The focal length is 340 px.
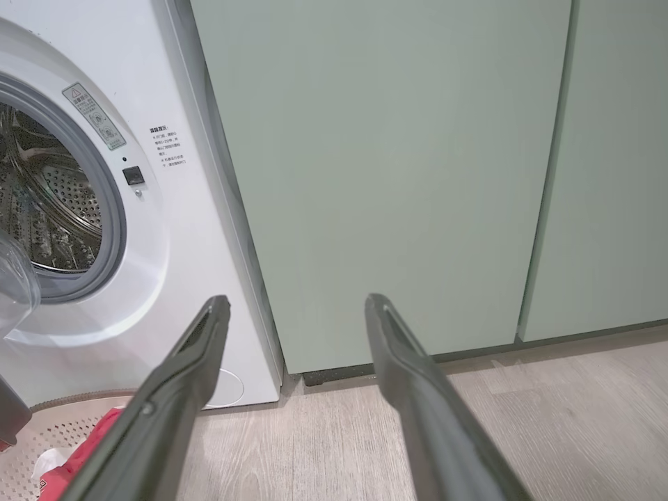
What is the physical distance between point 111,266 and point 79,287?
7.8 centimetres

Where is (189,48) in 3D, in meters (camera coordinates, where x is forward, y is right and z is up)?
(0.391, -0.166, 0.234)

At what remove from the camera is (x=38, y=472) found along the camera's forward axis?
50.9 centimetres

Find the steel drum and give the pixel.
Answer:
[23,195]

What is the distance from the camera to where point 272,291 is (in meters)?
0.536

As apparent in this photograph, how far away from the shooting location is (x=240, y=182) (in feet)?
1.495

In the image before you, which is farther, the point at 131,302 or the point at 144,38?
the point at 131,302

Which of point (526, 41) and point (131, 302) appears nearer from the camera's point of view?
point (526, 41)

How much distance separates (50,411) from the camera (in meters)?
0.527

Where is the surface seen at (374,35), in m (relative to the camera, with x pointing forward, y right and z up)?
(0.403, 0.044, 0.240)

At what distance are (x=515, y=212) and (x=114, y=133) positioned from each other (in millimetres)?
560

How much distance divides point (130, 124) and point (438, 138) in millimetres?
382

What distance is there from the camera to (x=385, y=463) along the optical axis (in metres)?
0.546

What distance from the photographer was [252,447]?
1.937 feet

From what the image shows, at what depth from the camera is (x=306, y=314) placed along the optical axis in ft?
1.854

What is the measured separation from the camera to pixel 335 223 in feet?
1.635

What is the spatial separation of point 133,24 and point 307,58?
0.190m

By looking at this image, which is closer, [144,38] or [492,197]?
[144,38]
